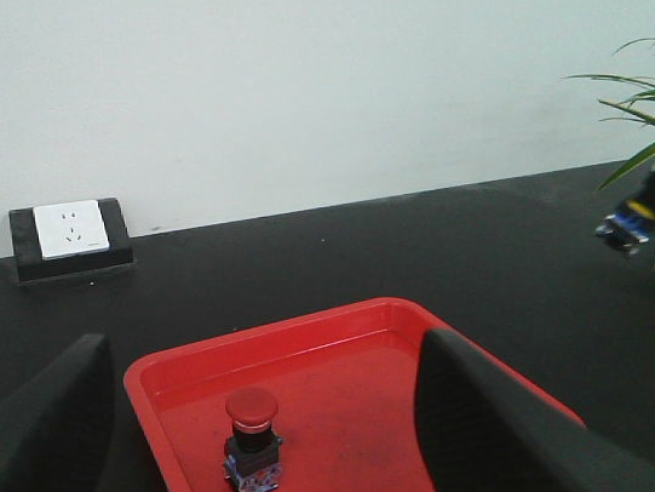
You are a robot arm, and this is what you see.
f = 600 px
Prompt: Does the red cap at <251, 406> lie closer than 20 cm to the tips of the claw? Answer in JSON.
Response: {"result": false}

